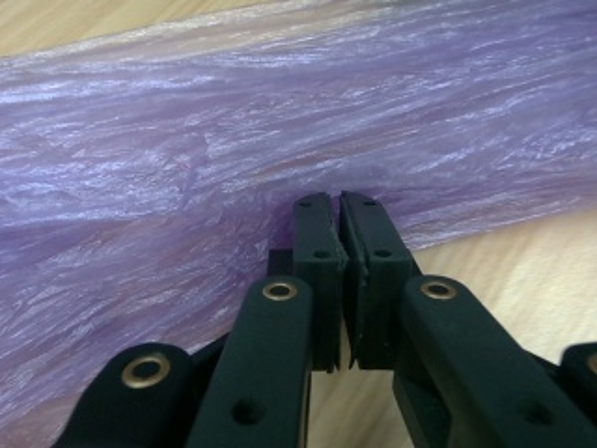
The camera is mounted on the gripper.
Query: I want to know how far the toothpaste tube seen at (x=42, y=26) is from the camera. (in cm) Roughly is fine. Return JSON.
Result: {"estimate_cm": null}
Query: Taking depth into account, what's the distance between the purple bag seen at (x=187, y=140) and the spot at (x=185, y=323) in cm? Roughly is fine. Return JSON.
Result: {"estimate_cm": 5}
